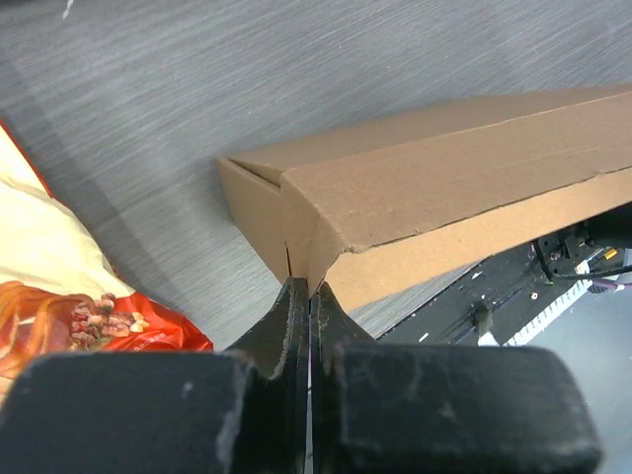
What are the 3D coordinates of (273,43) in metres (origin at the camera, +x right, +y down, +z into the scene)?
(-0.038, -0.167, 0.330)

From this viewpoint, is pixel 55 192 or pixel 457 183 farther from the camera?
pixel 55 192

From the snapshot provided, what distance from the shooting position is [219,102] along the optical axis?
1.048ft

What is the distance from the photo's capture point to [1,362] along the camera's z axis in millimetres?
261

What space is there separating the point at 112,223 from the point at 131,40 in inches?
5.53

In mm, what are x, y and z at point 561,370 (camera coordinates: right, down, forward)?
(22, 12, 34)

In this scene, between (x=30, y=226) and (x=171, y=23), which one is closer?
(x=30, y=226)

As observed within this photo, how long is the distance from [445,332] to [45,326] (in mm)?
371

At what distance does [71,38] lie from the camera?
278 millimetres

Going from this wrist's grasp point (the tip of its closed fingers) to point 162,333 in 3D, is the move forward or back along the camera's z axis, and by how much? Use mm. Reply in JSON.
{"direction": "forward", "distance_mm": 137}

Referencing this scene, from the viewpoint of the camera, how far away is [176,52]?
0.997ft

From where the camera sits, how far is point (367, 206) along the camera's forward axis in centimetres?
14.4

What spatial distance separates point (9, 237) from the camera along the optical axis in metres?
0.237

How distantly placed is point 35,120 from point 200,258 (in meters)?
0.154

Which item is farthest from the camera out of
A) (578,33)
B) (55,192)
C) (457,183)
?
(578,33)

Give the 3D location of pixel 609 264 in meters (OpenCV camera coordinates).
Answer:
(0.396, 0.034, 0.519)

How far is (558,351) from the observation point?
1.628ft

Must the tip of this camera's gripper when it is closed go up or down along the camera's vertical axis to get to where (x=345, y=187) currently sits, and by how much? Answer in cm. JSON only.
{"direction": "up", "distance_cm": 3.9}

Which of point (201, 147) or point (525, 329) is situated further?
point (525, 329)

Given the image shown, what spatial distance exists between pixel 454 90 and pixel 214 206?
0.897 ft

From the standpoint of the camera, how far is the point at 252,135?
332 millimetres

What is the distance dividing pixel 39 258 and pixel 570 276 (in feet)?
1.693

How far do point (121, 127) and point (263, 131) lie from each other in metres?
0.111

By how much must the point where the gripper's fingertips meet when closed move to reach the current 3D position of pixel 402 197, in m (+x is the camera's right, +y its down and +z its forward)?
(0.037, -0.035, 0.002)

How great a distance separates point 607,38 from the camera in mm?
474

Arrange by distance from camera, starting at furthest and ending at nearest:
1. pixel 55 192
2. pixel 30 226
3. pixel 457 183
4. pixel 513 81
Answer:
pixel 513 81, pixel 55 192, pixel 30 226, pixel 457 183

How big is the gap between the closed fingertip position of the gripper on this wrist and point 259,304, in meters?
0.209
